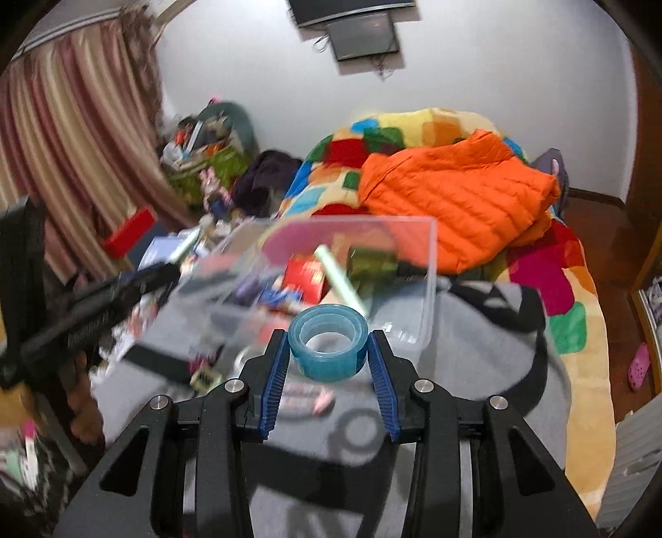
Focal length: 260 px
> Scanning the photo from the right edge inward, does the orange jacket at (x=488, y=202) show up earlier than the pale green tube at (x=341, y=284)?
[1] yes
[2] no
1
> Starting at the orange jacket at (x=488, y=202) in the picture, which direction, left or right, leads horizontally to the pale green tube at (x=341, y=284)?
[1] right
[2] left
2
